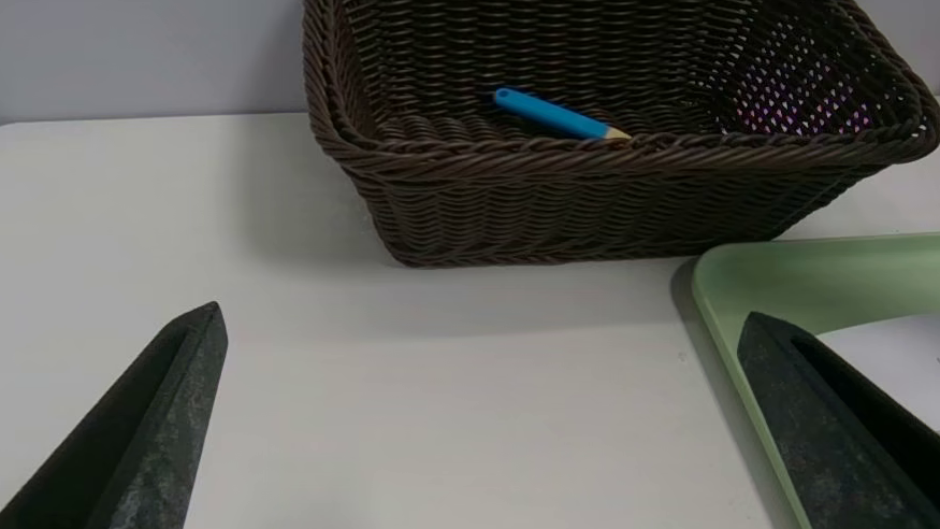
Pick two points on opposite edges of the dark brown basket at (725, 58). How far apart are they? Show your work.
Physical span ≈ 29.0 cm
Edges: (311, 113), (939, 113)
Span in pixels = 939 − 311 = 628 px
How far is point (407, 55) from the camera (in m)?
0.435
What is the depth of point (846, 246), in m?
0.394
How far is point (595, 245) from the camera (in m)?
0.380
